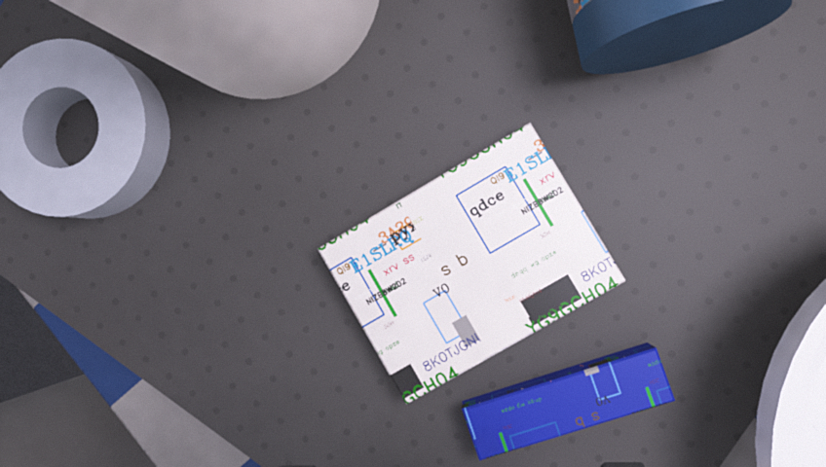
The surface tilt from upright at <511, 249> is 90 degrees.
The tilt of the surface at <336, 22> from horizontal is 89 degrees.
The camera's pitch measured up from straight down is 6 degrees.
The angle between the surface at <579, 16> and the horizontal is 82 degrees.
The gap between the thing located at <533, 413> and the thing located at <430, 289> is 0.012 m.
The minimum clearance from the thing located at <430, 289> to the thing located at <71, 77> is 0.077 m.
